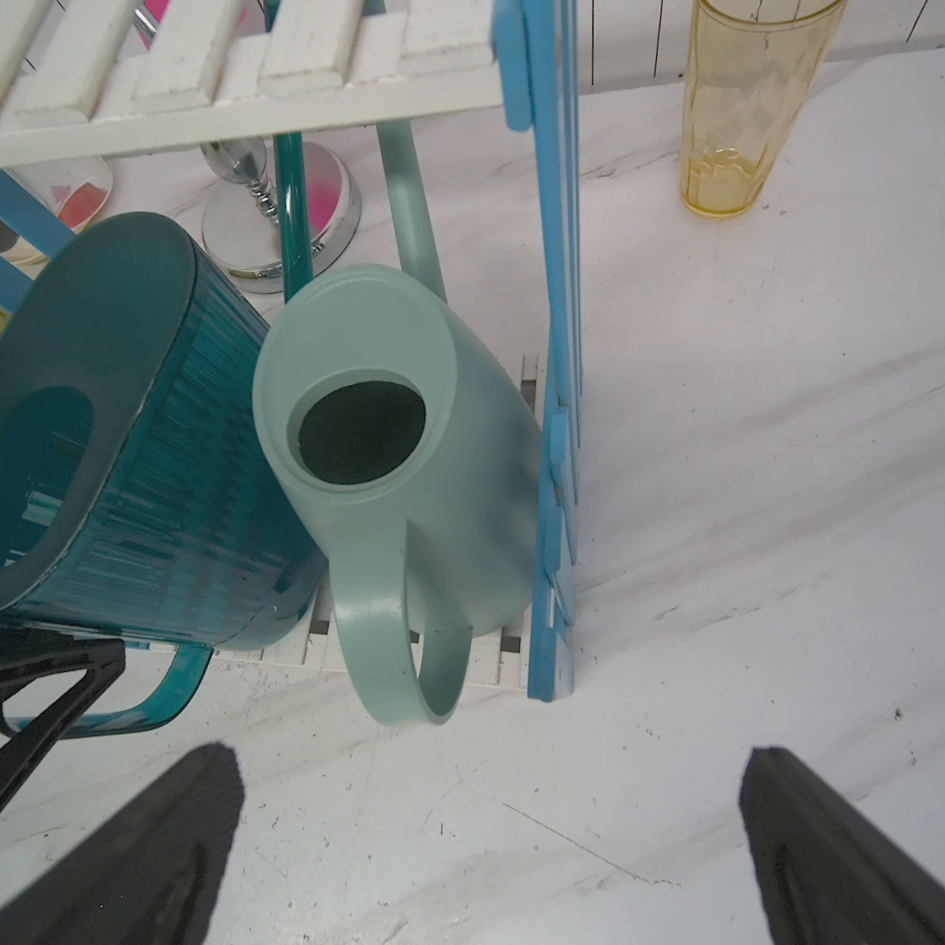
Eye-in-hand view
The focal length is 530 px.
### How far is the yellowish tumbler at 761,44 laterally from where the fingertips are? Round it.
The arm's lateral step to align the jaws with the yellowish tumbler at 761,44 is 6 inches to the right.

### Along the gripper frame's vertical axis, how far is the yellowish tumbler at 761,44 from where the gripper points? Round it.
Viewed through the wrist-mounted camera, the yellowish tumbler at 761,44 is displaced vertically from the gripper's boresight by 6 inches up.

### gripper pushed 7 inches where it points... still short of the yellowish tumbler at 761,44? True or false?
True

